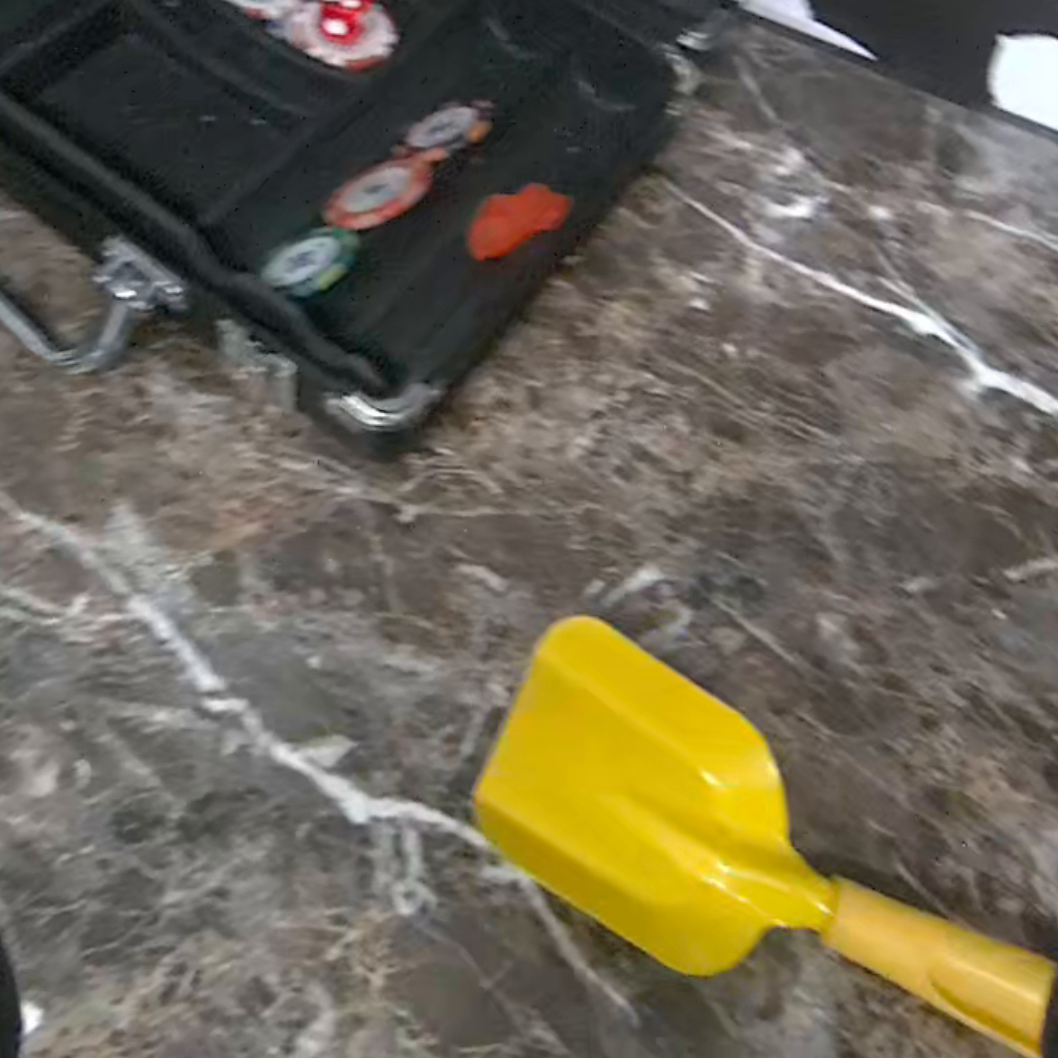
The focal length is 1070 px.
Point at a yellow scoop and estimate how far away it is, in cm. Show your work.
Pixel: (637, 796)
Endpoints: (509, 711), (983, 1033)
Size in the image = sqrt((983 - 509)^2 + (1033 - 711)^2) = 573 px
Real size ≈ 14.7 cm
Depth = focal length * real size / size in the image = 1070 * 14.7 / 573 = 27.5 cm
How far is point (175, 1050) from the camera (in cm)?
26.1
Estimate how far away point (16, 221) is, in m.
0.38
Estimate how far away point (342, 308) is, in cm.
35.5
